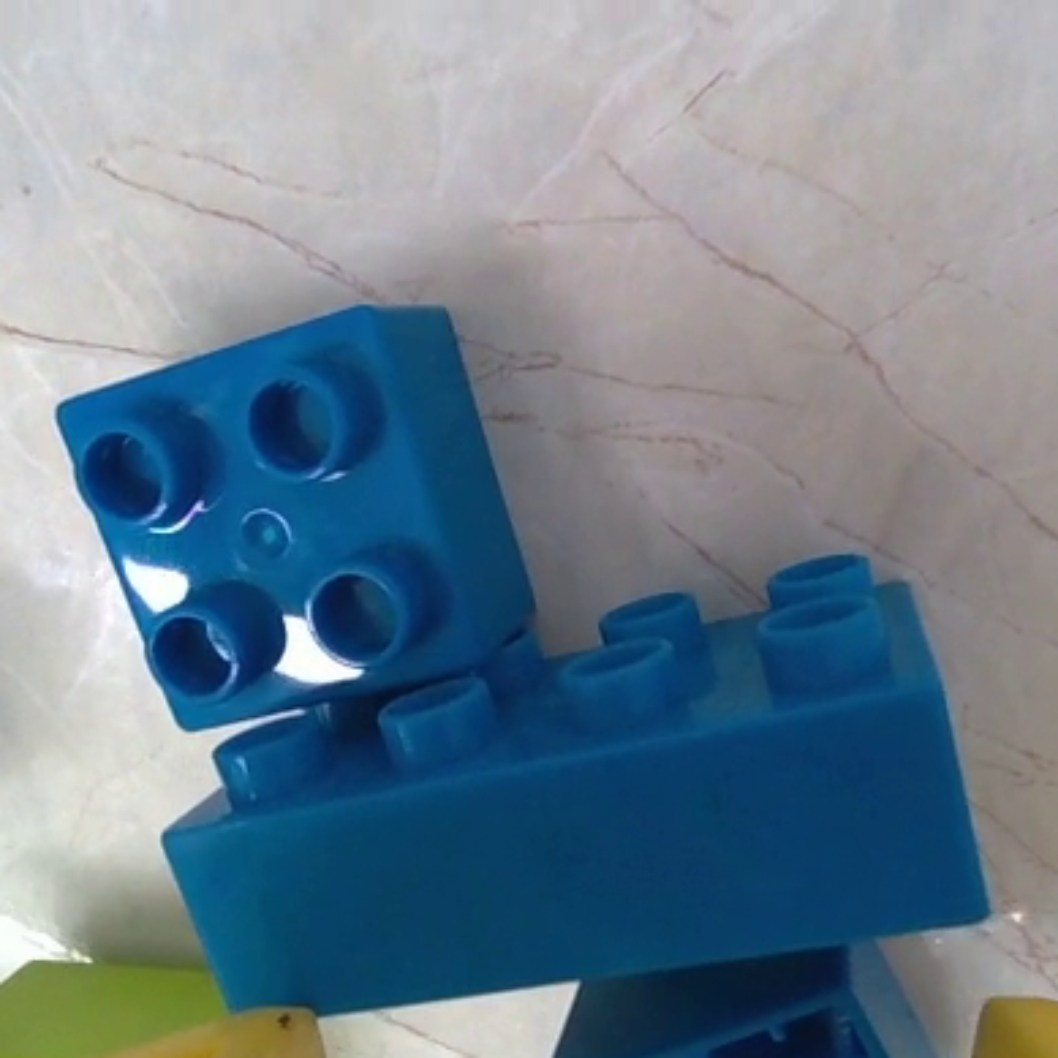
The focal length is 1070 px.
Judging by the image, which way, down or up, should the blue lego located at 295,496 go to reach the lime green lego located at 58,1013?
A. up
B. down
=> B. down
With the gripper fingers opening to 7 cm, is the blue lego located at 295,496 narrow enough to fit between them?
A. No
B. Yes
=> B. Yes
If the blue lego located at 295,496 were picked up and set down at the lime green lego located at 58,1013, which way would it have moved across the image: left or right?
A. left
B. right
=> A. left
